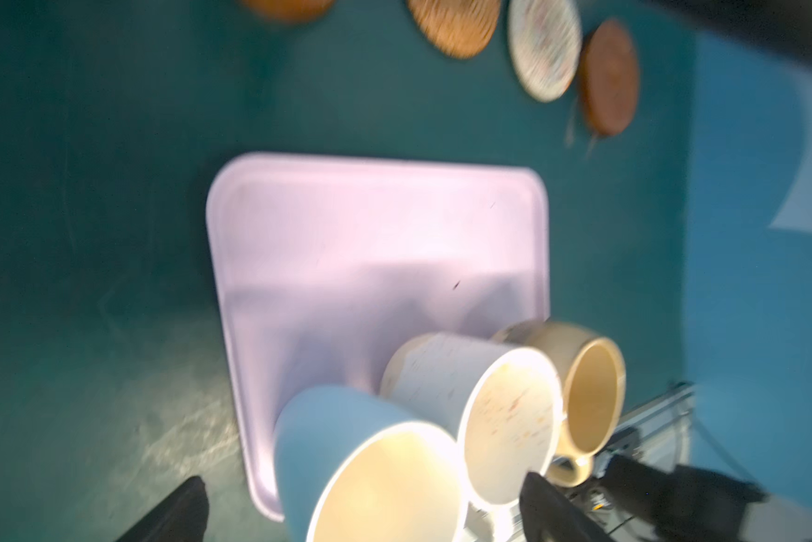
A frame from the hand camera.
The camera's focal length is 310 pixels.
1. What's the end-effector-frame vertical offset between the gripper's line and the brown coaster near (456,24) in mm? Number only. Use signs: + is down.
-166
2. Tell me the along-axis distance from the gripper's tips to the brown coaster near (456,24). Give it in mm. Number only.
259
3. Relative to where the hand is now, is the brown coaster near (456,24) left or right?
right
